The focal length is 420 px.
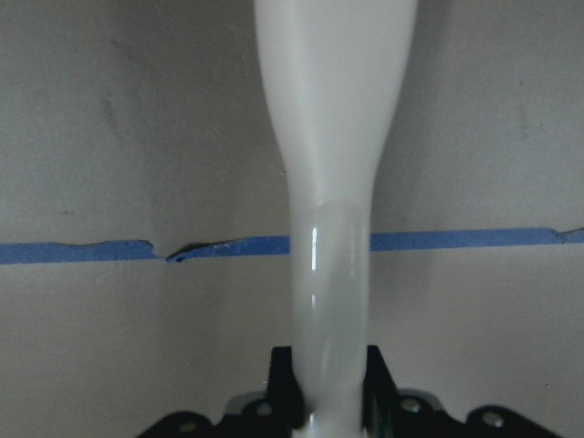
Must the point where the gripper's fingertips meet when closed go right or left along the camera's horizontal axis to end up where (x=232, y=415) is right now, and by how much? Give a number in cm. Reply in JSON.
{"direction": "left", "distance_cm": 2.8}

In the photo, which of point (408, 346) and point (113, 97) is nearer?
point (113, 97)

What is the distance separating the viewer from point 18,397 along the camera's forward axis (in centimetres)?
21.3

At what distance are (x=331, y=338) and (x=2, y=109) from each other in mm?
135

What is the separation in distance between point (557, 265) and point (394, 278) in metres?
0.089

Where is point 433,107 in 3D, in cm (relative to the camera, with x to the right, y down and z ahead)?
(5.4, -4.3, 16.6)

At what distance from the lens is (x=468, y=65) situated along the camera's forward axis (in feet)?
0.524

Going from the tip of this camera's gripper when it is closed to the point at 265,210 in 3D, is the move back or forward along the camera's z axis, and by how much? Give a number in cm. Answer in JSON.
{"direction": "forward", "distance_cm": 1.9}

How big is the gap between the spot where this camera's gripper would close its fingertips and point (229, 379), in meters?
0.087

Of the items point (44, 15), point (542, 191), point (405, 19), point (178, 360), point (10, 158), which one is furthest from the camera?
point (178, 360)

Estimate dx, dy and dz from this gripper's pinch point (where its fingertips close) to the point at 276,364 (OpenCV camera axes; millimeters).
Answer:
(-18, -10, -18)

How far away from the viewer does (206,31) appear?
0.141 meters

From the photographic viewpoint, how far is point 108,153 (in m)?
0.157

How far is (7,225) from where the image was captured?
16.6 centimetres

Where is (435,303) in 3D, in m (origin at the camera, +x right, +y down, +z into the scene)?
(0.072, 0.046, 0.220)

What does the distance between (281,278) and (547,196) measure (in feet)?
0.425

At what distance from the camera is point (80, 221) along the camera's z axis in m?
0.169

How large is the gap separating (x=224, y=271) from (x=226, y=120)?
0.229ft

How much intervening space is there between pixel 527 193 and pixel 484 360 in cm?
11.2

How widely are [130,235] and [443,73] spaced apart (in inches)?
5.55

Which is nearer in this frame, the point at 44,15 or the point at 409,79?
the point at 44,15

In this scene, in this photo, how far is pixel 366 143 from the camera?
0.370 feet

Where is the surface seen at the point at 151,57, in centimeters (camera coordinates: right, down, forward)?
(-5.0, -5.4, 14.3)

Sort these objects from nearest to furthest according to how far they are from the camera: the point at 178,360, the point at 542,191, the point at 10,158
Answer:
the point at 10,158, the point at 542,191, the point at 178,360

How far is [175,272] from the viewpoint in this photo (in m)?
0.188

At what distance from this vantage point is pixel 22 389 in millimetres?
210
